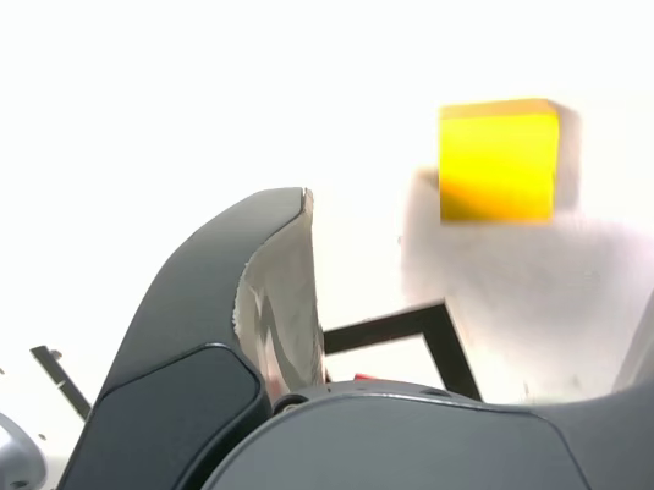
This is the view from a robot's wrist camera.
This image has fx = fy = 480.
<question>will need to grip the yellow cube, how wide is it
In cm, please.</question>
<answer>Roughly 4.4 cm.</answer>
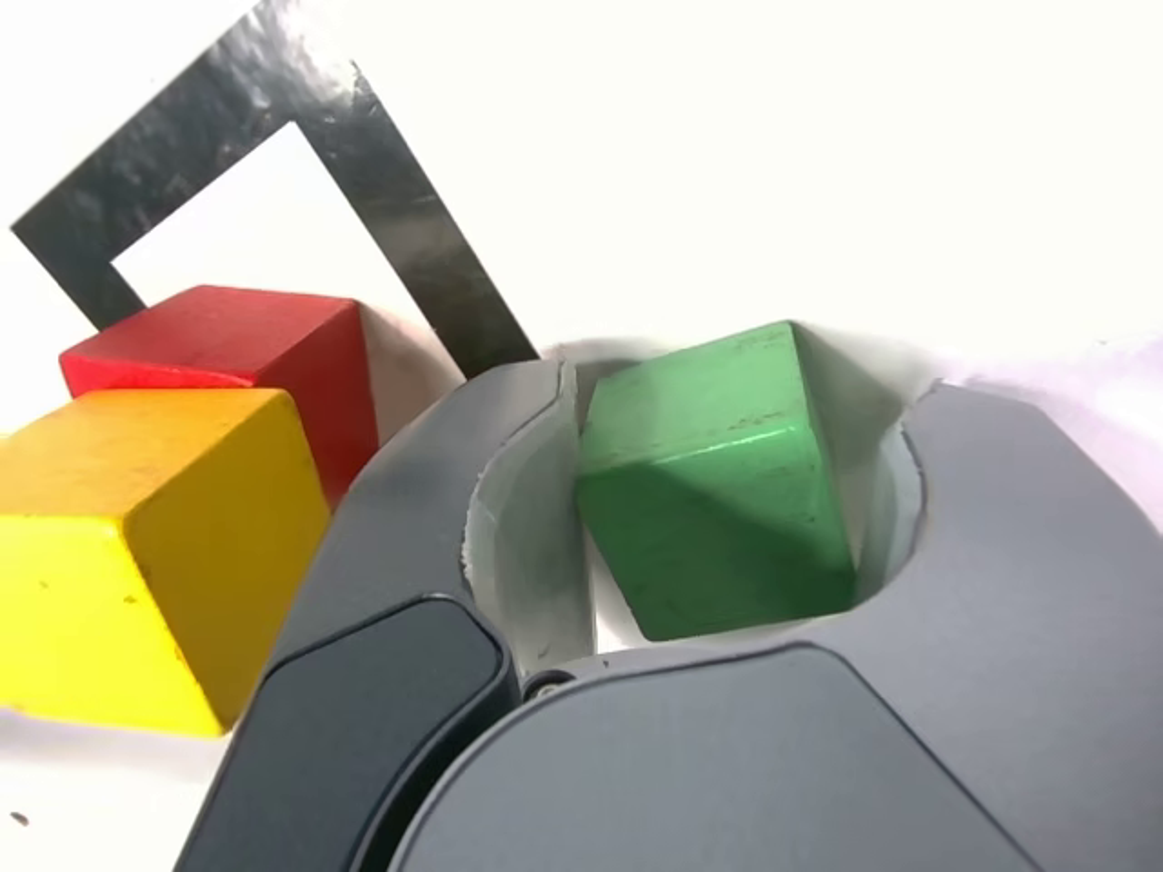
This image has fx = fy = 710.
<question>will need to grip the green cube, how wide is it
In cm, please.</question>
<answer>Roughly 3.9 cm.</answer>
